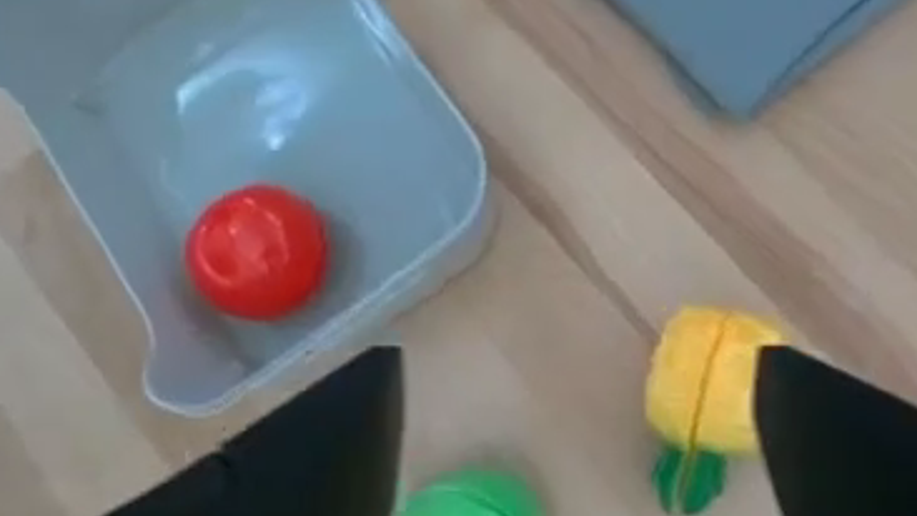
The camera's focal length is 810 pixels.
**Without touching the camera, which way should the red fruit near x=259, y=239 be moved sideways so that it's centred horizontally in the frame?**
right

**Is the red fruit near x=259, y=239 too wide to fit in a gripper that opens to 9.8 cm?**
no

